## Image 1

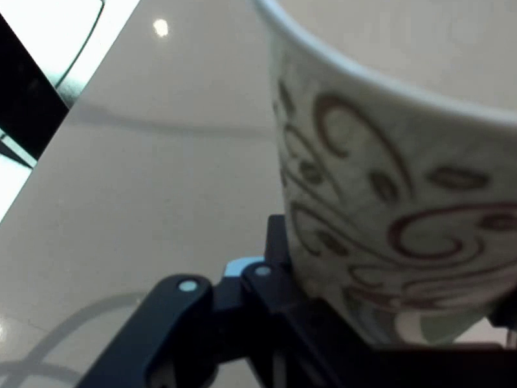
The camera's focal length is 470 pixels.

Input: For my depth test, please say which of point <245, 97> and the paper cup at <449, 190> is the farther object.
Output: point <245, 97>
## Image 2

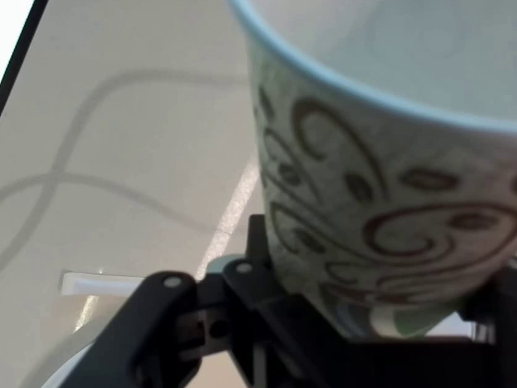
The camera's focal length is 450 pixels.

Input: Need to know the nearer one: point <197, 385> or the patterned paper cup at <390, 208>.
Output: the patterned paper cup at <390, 208>
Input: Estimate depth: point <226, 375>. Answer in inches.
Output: 13.2 inches
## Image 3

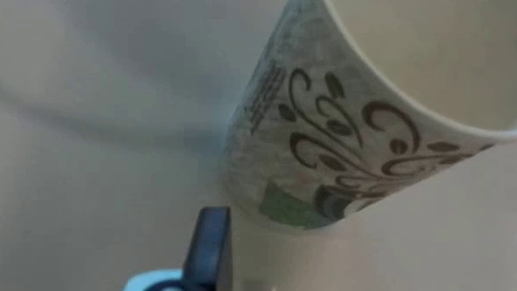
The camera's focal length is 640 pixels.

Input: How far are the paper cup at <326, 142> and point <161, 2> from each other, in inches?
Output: 5.3 inches
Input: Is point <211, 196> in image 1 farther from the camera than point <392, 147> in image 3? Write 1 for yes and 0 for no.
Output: 1
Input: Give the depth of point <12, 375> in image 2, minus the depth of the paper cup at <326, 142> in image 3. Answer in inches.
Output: 4.3 inches
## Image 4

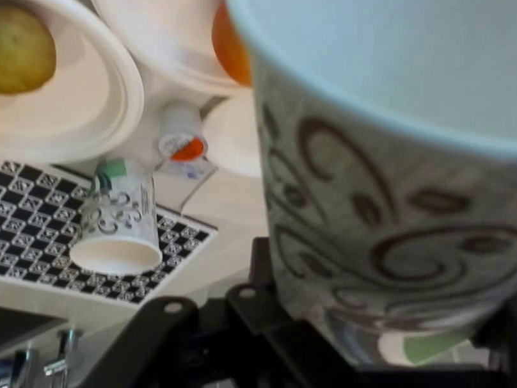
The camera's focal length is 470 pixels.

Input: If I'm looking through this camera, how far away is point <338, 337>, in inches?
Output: 4.6 inches
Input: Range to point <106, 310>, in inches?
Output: 36.8 inches
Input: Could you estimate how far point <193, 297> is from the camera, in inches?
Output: 35.9 inches
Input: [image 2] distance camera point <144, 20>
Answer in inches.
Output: 10.6 inches
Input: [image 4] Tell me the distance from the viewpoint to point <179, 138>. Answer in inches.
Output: 18.2 inches
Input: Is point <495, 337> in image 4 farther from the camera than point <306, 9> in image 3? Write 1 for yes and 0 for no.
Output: 0
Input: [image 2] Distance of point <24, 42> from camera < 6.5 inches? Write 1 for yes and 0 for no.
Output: 0
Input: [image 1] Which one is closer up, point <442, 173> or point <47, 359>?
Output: point <442, 173>
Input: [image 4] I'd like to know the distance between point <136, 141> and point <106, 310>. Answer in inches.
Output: 21.6 inches
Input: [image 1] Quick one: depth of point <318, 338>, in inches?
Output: 3.5 inches
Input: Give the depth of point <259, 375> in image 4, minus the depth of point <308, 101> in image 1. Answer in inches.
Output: 1.2 inches
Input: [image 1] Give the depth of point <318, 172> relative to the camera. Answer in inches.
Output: 3.3 inches
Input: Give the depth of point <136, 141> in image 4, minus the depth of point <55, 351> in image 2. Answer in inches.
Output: 7.9 inches
